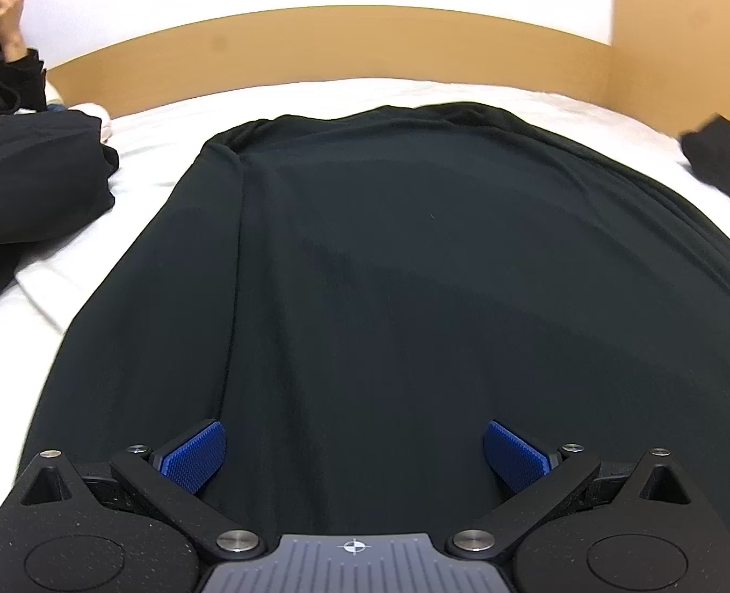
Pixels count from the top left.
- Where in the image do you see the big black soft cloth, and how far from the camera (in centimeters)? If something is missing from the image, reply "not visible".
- (429, 290), 21.2 centimetres
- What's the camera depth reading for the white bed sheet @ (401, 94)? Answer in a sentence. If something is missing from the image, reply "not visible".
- Measured from the camera, the white bed sheet @ (401, 94) is 75.1 centimetres away.
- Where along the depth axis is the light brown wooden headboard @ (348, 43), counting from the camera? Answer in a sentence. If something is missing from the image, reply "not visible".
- The camera is separated from the light brown wooden headboard @ (348, 43) by 84.5 centimetres.
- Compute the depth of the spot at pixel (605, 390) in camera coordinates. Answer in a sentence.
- The spot at pixel (605, 390) appears at a camera distance of 15.3 centimetres.
